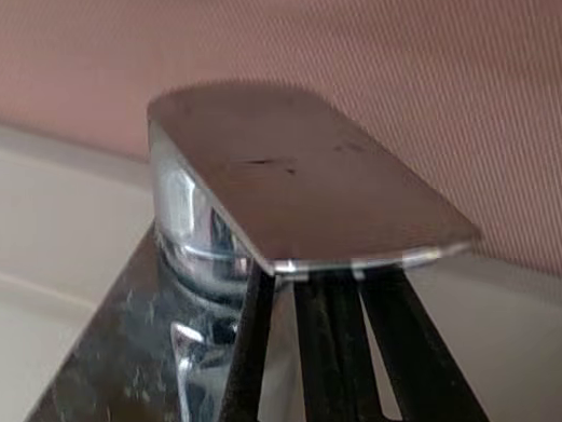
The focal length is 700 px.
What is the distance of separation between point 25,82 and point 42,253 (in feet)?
0.25

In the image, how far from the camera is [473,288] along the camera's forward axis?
0.810 ft

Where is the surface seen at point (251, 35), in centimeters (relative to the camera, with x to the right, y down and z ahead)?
(-1.0, -5.6, 22.5)

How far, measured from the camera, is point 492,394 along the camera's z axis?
0.27 meters

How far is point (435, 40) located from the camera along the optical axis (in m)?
0.21

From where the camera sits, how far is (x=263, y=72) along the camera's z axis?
0.23 meters

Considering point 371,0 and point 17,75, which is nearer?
point 371,0

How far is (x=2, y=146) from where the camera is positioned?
275mm

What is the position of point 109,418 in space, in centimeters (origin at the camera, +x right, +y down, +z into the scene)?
(-4.4, 5.4, 17.6)

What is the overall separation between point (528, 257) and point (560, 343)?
33 mm

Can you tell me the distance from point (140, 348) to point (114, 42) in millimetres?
111

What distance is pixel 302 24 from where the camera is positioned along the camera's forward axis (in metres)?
0.22

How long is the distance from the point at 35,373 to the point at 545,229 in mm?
208

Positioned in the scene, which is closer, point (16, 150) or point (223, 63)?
point (223, 63)

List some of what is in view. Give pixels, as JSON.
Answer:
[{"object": "raised chrome tap lever", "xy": [297, 177]}]

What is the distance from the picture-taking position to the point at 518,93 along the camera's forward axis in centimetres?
21.1

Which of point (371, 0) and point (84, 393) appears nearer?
point (84, 393)

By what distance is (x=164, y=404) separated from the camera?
18.0 cm
